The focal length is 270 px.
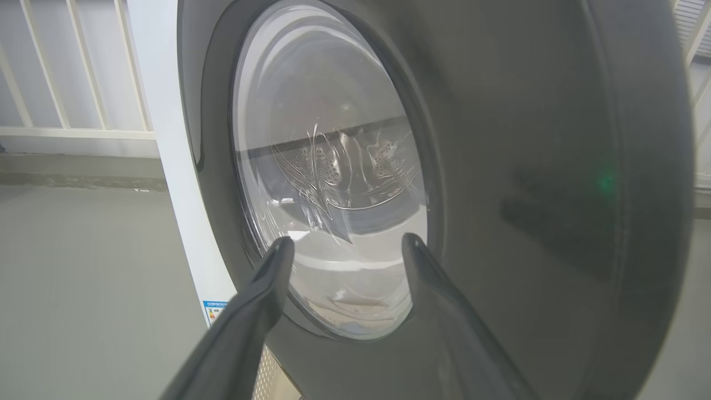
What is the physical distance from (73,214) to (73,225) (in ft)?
0.299

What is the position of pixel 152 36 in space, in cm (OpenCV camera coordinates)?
(-25.0, -19.6, 32.6)

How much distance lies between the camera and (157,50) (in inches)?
13.10

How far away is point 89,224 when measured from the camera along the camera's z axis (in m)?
0.908

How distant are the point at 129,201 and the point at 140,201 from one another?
44mm

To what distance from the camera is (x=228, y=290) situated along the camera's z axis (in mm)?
510

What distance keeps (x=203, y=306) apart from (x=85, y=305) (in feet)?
1.197

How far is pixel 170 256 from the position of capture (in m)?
0.808

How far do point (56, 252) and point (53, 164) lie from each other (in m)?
0.626

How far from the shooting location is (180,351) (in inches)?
22.02

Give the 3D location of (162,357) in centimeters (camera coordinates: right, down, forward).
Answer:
(-39.2, 33.3, 54.3)

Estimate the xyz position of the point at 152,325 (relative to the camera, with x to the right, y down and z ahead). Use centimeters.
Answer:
(-45.8, 29.7, 60.5)

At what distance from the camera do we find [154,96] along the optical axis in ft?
1.174

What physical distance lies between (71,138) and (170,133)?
1.270 m

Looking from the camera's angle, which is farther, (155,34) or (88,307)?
(88,307)

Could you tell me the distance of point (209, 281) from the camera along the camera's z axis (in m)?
0.503

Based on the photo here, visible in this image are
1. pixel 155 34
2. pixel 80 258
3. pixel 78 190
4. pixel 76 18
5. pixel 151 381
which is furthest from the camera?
pixel 78 190

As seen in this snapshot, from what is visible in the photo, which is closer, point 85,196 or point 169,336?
point 169,336

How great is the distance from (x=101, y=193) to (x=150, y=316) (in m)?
0.792

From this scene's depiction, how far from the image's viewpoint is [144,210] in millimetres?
1011

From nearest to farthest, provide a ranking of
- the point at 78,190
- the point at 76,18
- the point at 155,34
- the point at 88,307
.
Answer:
the point at 155,34
the point at 88,307
the point at 76,18
the point at 78,190

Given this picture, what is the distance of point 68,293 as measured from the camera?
25.72 inches

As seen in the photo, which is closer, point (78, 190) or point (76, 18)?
point (76, 18)
